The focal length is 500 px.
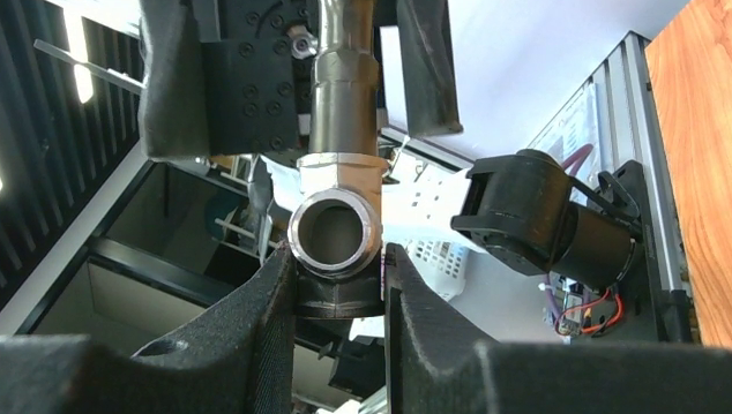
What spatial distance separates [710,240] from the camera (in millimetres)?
352

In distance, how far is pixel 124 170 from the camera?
14.187ft

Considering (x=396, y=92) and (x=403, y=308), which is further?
(x=396, y=92)

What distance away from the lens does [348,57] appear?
136mm

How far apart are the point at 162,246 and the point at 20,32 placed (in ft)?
6.803

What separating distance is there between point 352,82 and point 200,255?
4656mm

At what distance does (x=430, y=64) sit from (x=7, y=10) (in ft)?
11.545

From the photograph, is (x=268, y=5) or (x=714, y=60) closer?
(x=268, y=5)

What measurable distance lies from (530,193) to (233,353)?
0.339m

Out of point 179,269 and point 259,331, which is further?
point 179,269

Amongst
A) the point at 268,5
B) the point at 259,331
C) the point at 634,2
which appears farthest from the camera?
the point at 634,2

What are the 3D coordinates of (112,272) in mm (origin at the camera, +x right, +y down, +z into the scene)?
(-2098, 543, 4108)

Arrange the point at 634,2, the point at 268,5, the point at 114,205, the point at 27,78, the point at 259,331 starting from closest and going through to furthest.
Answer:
the point at 259,331, the point at 268,5, the point at 634,2, the point at 27,78, the point at 114,205

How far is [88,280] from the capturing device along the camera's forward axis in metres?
4.216

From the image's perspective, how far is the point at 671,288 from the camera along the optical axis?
1.196 feet

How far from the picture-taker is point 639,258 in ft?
1.309

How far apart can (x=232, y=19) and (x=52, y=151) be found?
4.022 metres

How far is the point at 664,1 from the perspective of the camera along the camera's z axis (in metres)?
0.549

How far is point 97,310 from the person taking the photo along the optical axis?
14.576ft

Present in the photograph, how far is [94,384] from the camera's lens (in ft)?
0.125

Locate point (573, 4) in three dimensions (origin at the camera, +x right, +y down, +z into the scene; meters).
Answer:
(0.246, -0.241, 0.577)

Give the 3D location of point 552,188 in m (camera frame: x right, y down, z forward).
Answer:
(0.143, -0.014, 0.379)

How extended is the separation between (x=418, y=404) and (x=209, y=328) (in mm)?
47
